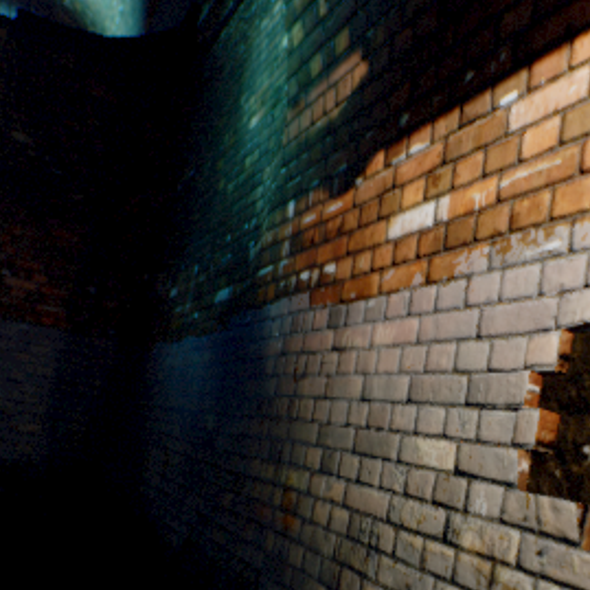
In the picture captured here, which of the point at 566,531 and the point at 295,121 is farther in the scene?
the point at 295,121

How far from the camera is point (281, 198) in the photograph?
11.9 feet

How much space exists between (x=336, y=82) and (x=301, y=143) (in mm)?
409

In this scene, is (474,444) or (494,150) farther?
(494,150)

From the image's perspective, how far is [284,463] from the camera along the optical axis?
2.90 metres

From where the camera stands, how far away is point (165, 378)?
213 inches

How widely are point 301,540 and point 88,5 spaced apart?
50.2ft

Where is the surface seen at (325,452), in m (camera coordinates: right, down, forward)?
(0.12, 0.59, 2.56)

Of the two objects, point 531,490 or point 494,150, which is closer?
point 531,490

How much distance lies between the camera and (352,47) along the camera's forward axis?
300 cm

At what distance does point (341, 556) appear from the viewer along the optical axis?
224cm

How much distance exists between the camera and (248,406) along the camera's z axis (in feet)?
11.5

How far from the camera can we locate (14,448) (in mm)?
7023

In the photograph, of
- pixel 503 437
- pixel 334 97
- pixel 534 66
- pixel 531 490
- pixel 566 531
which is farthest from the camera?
pixel 334 97

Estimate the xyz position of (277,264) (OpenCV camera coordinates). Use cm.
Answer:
(-6, -12, 354)

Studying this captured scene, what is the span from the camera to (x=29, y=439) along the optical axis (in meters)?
7.06

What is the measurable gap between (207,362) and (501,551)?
308 cm

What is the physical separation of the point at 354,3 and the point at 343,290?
1.10 metres

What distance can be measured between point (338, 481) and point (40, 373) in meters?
5.40

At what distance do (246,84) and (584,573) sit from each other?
14.7 feet

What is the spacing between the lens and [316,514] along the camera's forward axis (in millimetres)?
2496

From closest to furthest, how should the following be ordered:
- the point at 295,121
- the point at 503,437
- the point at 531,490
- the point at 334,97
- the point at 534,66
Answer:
1. the point at 531,490
2. the point at 503,437
3. the point at 534,66
4. the point at 334,97
5. the point at 295,121

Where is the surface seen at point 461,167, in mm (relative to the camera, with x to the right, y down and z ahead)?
(508, -363, 2139)
